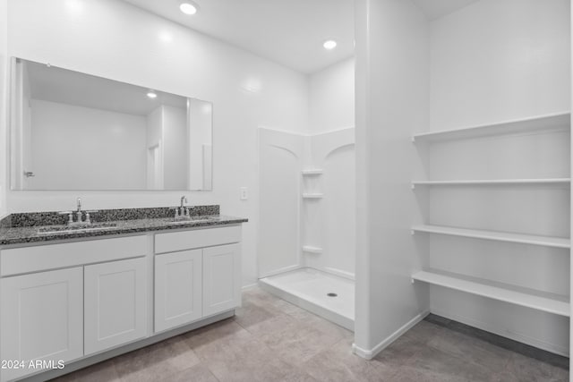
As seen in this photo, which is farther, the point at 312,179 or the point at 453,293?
the point at 312,179

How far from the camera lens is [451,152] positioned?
2.53 m

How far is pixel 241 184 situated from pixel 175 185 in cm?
72

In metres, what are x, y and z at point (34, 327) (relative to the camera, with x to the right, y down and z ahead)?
(-1.39, 0.76, 1.60)

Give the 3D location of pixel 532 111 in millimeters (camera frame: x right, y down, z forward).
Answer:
(1803, -585, 2129)

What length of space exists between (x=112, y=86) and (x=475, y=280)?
3360mm

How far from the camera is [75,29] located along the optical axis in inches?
86.3

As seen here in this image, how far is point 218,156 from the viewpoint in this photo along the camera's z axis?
2990mm

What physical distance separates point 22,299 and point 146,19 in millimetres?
2302

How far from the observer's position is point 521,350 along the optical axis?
2.06 metres

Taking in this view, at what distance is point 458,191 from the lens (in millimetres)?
2506

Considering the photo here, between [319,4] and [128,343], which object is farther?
[319,4]

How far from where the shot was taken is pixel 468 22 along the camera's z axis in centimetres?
244

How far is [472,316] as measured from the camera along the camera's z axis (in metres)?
2.43

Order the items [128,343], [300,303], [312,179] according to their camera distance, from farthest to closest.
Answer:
1. [312,179]
2. [300,303]
3. [128,343]

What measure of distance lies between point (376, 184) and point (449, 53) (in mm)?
1492

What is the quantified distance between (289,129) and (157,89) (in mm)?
1621

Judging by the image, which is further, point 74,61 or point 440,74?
point 440,74

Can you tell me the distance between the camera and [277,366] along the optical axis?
1.90 metres

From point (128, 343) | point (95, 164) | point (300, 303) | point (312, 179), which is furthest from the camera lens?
point (312, 179)

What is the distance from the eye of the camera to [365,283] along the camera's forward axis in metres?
2.00

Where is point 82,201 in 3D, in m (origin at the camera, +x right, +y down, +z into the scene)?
(-1.55, 0.08, 2.21)

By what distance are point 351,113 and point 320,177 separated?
0.86 metres
